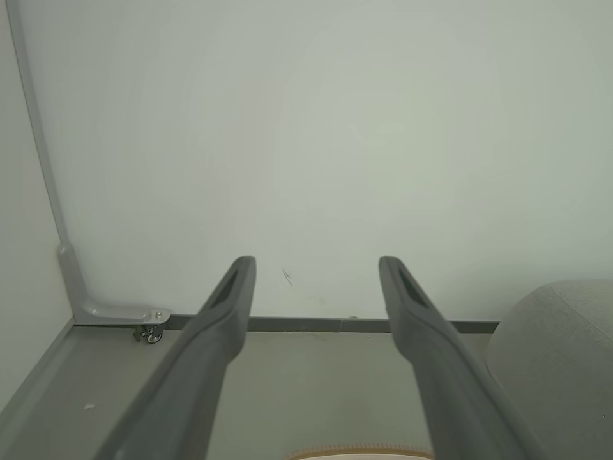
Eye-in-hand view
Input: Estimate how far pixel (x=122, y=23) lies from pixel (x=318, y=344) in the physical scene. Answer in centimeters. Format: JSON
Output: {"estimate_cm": 78.9}
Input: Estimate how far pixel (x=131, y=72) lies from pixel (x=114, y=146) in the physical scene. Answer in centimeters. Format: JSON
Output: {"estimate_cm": 14.3}
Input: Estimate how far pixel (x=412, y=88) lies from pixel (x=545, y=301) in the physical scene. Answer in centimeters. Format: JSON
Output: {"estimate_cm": 48.0}
